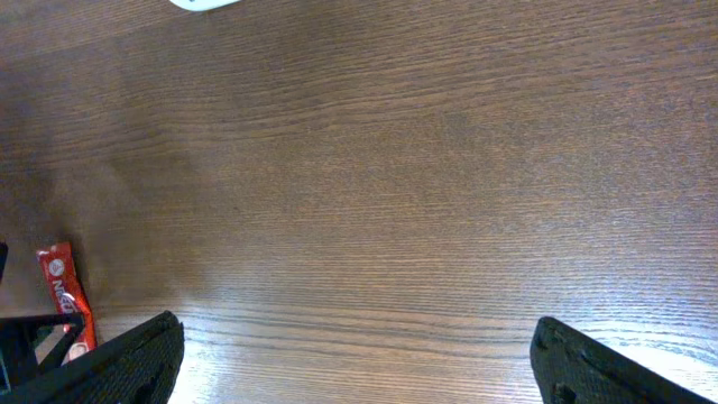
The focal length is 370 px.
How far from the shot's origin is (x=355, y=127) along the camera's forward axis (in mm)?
263

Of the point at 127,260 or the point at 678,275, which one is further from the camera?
the point at 127,260

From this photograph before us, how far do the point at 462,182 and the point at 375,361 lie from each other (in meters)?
0.15

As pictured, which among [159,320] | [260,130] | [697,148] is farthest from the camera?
[260,130]

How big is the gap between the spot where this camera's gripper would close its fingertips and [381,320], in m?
0.18

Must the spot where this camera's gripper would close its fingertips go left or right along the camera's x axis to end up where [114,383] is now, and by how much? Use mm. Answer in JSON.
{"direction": "left", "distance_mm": 46}

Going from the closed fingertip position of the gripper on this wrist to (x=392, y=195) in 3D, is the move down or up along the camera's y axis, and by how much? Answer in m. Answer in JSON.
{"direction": "up", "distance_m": 0.038}

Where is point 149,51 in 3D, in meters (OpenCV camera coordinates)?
(-0.175, -0.127, 0.307)

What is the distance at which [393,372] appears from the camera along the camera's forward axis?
0.27 metres

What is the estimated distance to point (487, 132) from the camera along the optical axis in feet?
0.78

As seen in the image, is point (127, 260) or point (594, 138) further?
point (127, 260)

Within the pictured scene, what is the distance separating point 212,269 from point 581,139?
0.944 feet

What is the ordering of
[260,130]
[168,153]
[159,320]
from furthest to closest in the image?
1. [168,153]
2. [260,130]
3. [159,320]

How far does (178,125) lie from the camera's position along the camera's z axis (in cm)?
30.3

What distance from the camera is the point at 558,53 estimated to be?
22.5 centimetres

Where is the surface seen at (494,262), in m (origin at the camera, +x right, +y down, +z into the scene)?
(0.092, 0.041, 0.242)

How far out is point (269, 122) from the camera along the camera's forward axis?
0.921 feet

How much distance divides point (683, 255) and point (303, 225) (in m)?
0.24

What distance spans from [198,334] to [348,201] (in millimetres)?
179

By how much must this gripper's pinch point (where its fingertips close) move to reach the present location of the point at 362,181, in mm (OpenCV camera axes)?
(5, -49, 169)

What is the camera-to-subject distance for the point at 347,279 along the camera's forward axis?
0.27 metres

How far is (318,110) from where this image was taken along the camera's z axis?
26.9 cm

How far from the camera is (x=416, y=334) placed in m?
0.26

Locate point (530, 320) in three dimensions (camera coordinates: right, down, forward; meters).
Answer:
(0.115, 0.079, 0.239)

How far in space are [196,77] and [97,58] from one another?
0.11m

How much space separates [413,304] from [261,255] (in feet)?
0.40
